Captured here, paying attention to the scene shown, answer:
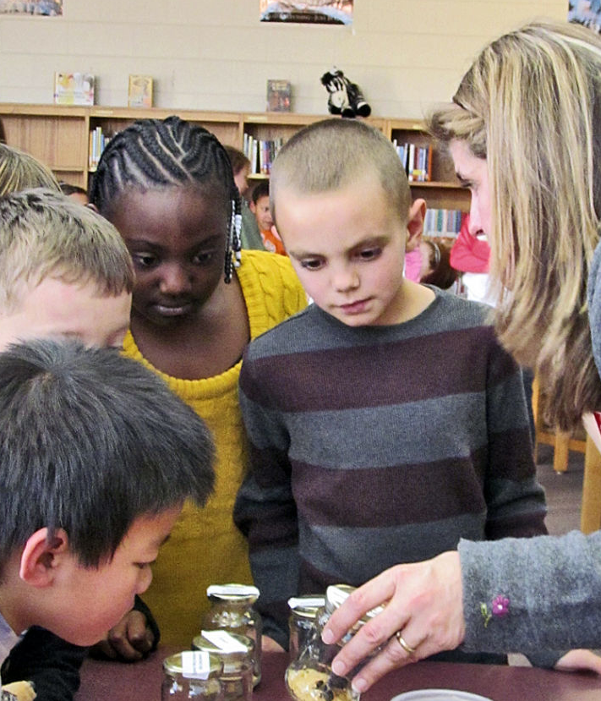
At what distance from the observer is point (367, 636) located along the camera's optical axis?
1.04 metres

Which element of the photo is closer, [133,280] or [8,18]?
[133,280]

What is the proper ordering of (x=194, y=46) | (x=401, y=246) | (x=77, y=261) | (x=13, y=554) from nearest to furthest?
(x=13, y=554) → (x=77, y=261) → (x=401, y=246) → (x=194, y=46)

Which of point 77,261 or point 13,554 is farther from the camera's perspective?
point 77,261

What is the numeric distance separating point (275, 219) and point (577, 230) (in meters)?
0.71

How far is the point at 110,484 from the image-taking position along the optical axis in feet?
3.50

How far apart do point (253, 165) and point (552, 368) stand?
6.83 meters

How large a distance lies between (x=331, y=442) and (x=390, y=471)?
98 millimetres

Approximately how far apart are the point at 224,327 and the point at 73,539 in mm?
946

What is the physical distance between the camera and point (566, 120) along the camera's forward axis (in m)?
1.15

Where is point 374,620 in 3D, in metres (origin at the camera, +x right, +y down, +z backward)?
(0.06, 0.23, -1.04)

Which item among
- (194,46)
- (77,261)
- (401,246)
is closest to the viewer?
(77,261)

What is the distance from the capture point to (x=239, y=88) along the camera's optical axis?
8193mm

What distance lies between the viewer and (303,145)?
5.95 ft

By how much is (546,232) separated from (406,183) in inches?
26.6

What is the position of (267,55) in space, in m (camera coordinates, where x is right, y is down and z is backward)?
(-0.21, -1.91, -8.16)

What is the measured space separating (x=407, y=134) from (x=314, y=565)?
21.0 feet

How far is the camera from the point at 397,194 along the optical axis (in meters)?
1.79

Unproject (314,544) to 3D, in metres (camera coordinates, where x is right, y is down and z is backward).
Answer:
(0.02, 0.29, -1.81)

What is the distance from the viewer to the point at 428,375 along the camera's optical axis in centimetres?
181

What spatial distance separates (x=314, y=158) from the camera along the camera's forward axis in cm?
176

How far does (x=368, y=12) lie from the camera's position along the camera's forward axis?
26.5 ft

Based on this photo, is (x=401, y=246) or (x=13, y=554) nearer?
(x=13, y=554)
